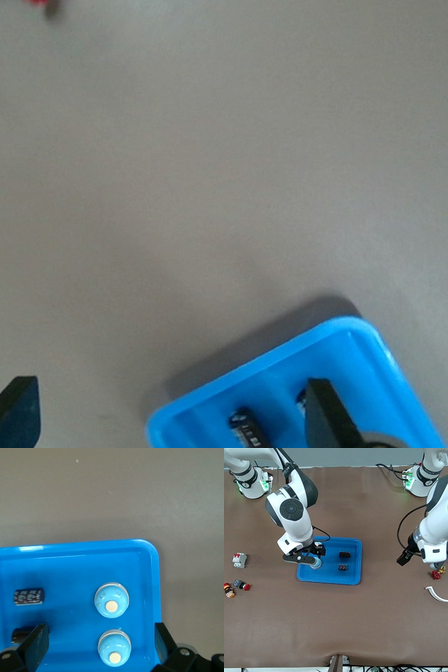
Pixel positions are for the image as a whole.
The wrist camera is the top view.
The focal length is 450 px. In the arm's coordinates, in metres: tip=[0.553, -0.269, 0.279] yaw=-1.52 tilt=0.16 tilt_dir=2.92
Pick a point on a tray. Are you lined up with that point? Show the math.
Tray: at (210, 435)
Going straight down, the gripper lands at: (202, 225)
Error right in the picture ≈ 0.004 m
Error up in the picture ≈ -0.243 m
Picture right, in the arm's axes = (cos(yaw), sin(yaw)) = (cos(-1.52), sin(-1.52)) = (0.051, -0.999)
Picture up, in the arm's axes = (-sin(yaw), cos(yaw)) = (0.999, 0.051)
Move = error right × picture right + error up × picture up = 0.004 × (0.051, -0.999) + (-0.243) × (0.999, 0.051) = (-0.243, -0.016) m
Target = tip + move = (0.553, -0.269) + (-0.243, -0.016) = (0.310, -0.285) m
Distance to move = √((-0.243)² + (-0.016)²) = 0.244 m
Lined up (within 0.02 m)? 0.244 ≥ 0.02, so no
